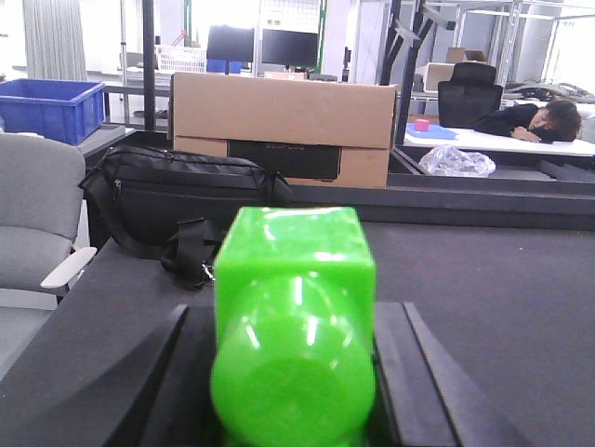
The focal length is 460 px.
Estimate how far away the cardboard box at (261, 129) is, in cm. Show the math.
Physical size ≈ 44.6 cm
Opposite edges: (174, 123), (391, 138)
Apparent size = √((391 − 174)² + (138 − 123)²) = 218 px
Distance from the camera = focal length × physical size ÷ apparent size = 460 × 44.6 ÷ 218 = 94.1 cm
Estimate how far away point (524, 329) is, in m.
0.643
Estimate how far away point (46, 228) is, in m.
1.164
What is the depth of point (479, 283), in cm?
76.1
